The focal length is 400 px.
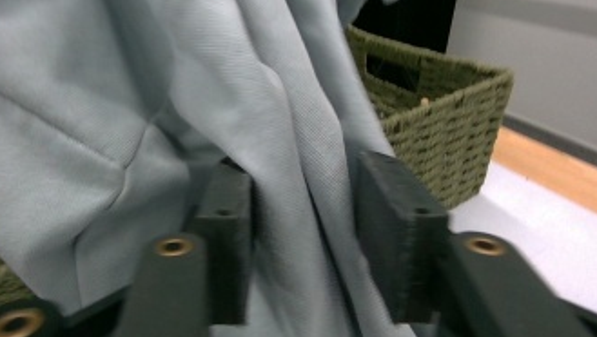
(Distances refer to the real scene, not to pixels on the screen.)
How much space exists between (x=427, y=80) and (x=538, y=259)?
17.4 centimetres

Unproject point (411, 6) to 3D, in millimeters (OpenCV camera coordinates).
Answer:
(381, -554, 1353)

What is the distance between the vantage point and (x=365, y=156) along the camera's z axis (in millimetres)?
103

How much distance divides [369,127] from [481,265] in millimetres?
56

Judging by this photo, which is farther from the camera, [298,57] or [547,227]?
[547,227]

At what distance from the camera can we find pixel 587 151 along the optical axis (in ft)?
4.390

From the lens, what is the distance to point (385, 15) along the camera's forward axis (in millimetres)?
1373

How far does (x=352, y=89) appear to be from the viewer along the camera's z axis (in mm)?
116

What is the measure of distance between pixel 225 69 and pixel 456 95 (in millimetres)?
237

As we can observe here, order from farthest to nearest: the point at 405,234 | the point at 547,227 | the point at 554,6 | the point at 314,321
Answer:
the point at 554,6 → the point at 547,227 → the point at 314,321 → the point at 405,234

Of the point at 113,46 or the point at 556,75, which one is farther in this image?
the point at 556,75

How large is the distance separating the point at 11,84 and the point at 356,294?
0.096 meters

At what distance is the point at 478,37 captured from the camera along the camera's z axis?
149.5cm

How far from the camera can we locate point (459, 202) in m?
0.361

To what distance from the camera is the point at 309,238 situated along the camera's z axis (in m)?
0.095

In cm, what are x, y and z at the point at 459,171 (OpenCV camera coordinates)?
(13.2, 0.2, 33.3)

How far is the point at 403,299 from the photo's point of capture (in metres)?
0.079

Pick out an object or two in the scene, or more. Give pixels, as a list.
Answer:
- cloth (162, 78)
